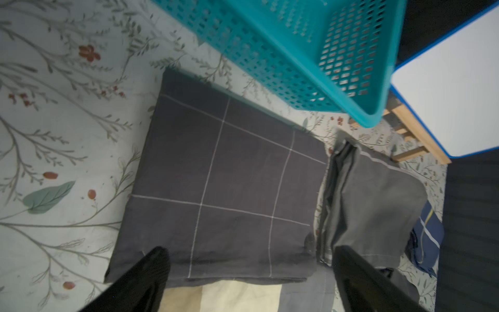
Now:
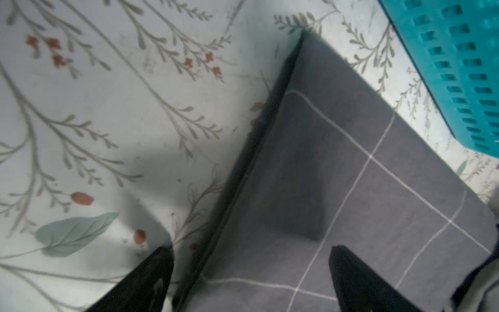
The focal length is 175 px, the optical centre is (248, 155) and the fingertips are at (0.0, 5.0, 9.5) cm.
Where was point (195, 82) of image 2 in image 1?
[110, 101]
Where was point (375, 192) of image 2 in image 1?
[235, 140]
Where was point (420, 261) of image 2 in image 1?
[286, 178]
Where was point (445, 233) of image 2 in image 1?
[291, 157]
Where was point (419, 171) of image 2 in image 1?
[258, 125]
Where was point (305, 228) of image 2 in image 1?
[193, 166]
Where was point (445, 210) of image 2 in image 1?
[284, 144]
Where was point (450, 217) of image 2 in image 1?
[289, 147]
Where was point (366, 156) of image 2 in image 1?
[219, 121]
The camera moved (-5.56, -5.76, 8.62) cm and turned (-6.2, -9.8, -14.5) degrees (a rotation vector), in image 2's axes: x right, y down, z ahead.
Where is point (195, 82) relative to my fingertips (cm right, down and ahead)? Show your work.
Same point in image 1: (110, 101)
Lens distortion: small
Corrected for the turn = (110, 101) rotated by (6.2, 9.8, 14.5) degrees = (166, 59)
Shift in x = 166 - 195 = -29 px
Pixels from centre = 166 - 248 = -82 px
Depth = (focal length * move right - pixels from centre * move ahead) / shift = (175 * (-5.56) - (-82) * 8.62) / (-29) = (-973 - (-706.84)) / (-29) = -266.16 / (-29) = 9.2 cm
Right of the camera: about -2.8 cm
Down from the camera: about -3.6 cm
Offset = (right, down, depth) - fingertips = (-2.8, -3.6, 9.2) - (0.0, 5.0, 9.5) = (-2.8, -8.6, -0.3) cm
Between the fingers? no
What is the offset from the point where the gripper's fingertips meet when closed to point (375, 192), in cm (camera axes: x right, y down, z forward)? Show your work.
Same point in image 1: (235, 140)
Lens distortion: small
Corrected for the turn = (235, 140) rotated by (6.2, 9.8, 14.5) degrees = (271, 122)
Shift in x = 271 - 375 = -104 px
Pixels from centre = 271 - 248 = 23 px
Depth = (focal length * move right - pixels from centre * move ahead) / shift = (175 * (-5.56) - 23 * 8.62) / (-104) = (-973 - 198.26) / (-104) = -1171.26 / (-104) = 11.3 cm
Right of the camera: about 8.2 cm
Down from the camera: about 2.2 cm
Offset = (right, down, depth) - fingertips = (8.2, 2.2, 11.3) - (0.0, 5.0, 9.5) = (8.2, -2.8, 1.8) cm
Between the fingers? no
